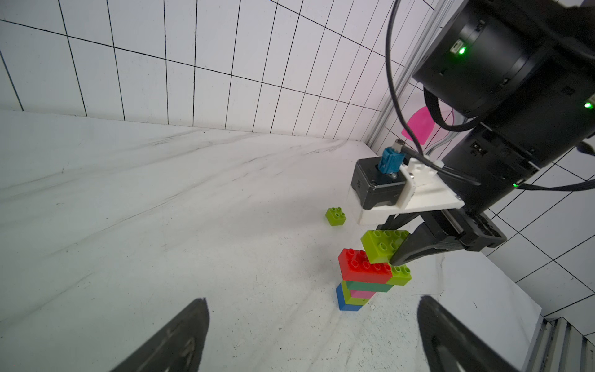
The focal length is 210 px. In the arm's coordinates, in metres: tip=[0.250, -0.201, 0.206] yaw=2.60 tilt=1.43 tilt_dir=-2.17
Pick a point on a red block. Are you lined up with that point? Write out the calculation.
Red block: at (363, 271)
Spot straight below the gripper: below the picture
Offset right in the picture ≈ 0.107 m
Offset up in the picture ≈ 0.099 m
Picture right, in the arm's axes = (cos(yaw), sin(yaw)) = (cos(2.60), sin(2.60)) = (-0.857, 0.516)
Picture up, in the arm's axes = (-sin(yaw), cos(yaw)) = (-0.516, -0.857)
Move = offset right × picture right + offset up × picture up = 0.107 × (-0.857, 0.516) + 0.099 × (-0.516, -0.857) = (-0.143, -0.030) m
Target = tip + move = (0.250, -0.201) + (-0.143, -0.030) = (0.107, -0.231) m
Length of the move = √((-0.143)² + (-0.030)²) = 0.146 m
Lined up (within 0.02 m)? 0.146 ≥ 0.02, so no
